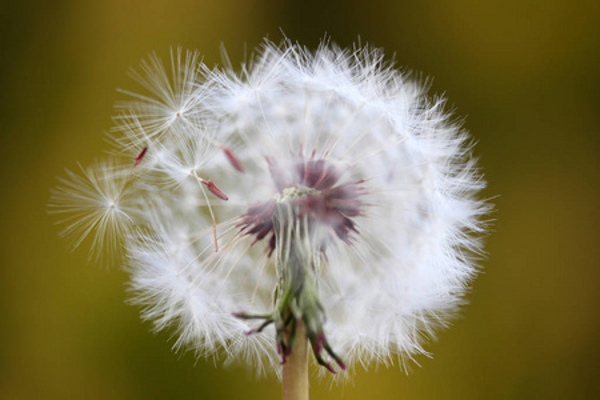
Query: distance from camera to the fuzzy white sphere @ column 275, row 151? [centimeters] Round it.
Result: 13 centimetres
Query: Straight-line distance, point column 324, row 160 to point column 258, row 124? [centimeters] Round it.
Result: 1 centimetre
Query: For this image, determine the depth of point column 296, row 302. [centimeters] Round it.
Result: 12 centimetres
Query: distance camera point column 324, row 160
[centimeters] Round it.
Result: 13 centimetres
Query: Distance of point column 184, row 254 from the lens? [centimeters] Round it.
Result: 13 centimetres
